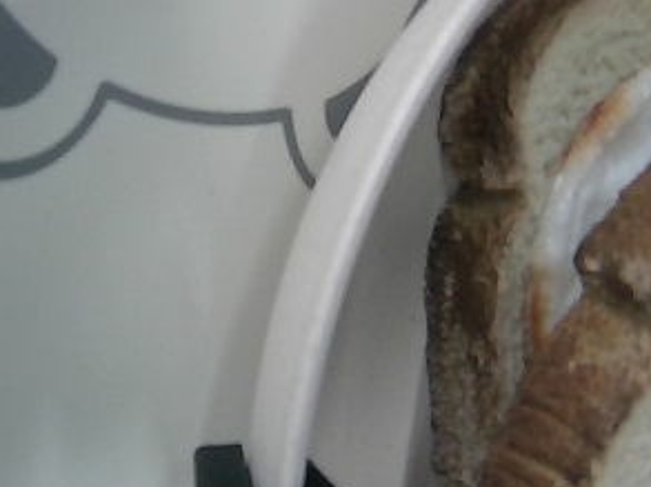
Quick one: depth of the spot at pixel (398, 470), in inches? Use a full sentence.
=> The camera is separated from the spot at pixel (398, 470) by 7.8 in.
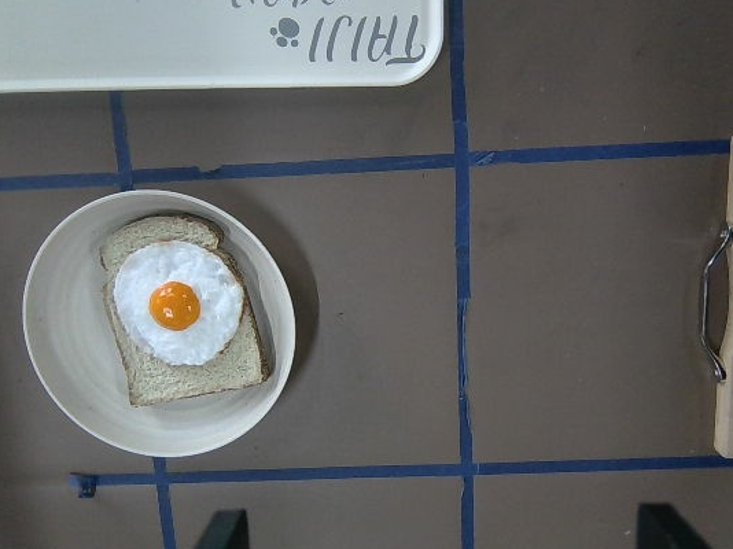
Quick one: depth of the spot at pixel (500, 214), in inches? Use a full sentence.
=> The camera is separated from the spot at pixel (500, 214) by 18.1 in.
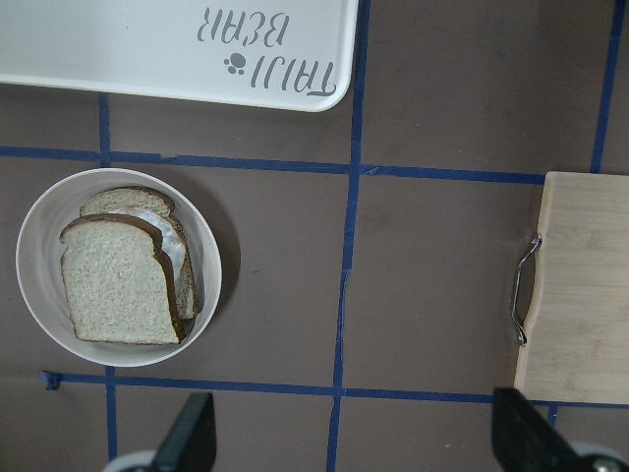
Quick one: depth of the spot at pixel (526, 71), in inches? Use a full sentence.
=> The camera is separated from the spot at pixel (526, 71) by 17.0 in.
